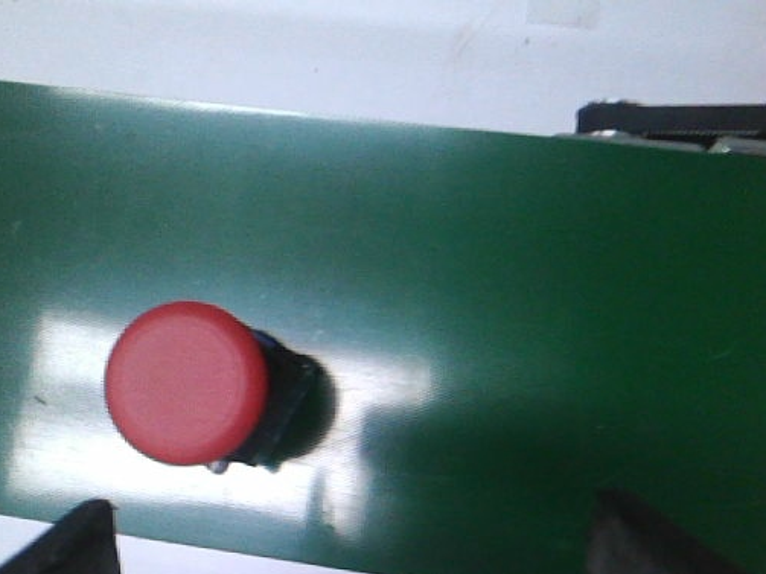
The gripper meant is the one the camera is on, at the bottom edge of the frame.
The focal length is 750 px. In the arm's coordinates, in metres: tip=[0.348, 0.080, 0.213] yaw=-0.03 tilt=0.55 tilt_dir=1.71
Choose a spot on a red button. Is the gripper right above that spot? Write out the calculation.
Red button: at (185, 369)
Spot straight below the gripper: (409, 519)
Offset right in the image ≈ -0.037 m
Offset up in the image ≈ 0.034 m
Image right, in the arm's axes = (cos(yaw), sin(yaw)) = (cos(-0.03), sin(-0.03)) = (1.000, -0.030)
Image up, in the arm's axes = (-sin(yaw), cos(yaw)) = (0.030, 1.000)
Move = offset right * image right + offset up * image up = -0.037 * (1.000, -0.030) + 0.034 * (0.030, 1.000) = (-0.036, 0.035) m
Target = tip + move = (0.348, 0.080) + (-0.036, 0.035) = (0.312, 0.115) m
Distance to move = sqrt((-0.036)^2 + 0.035^2) = 0.050 m
Lined up (within 0.02 m)? 0.050 >= 0.02, so no
